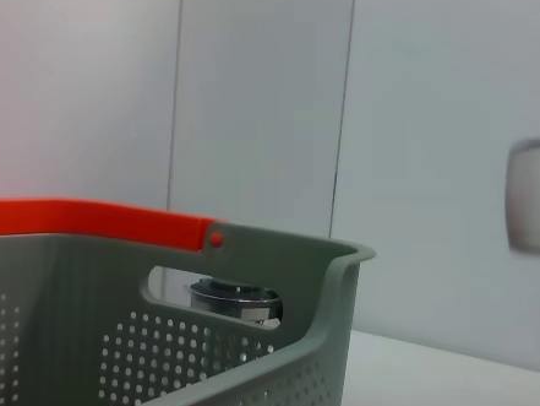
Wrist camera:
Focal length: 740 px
the surface at (262, 283) observed depth = 46.7 cm
viewer distance to the surface at (360, 393) = 75.6 cm
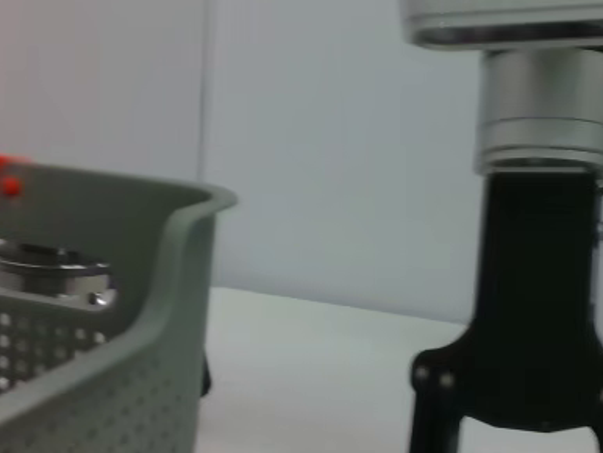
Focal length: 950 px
the surface at (492, 410) observed depth = 35.3 cm
viewer distance to the surface at (189, 299) = 35.9 cm
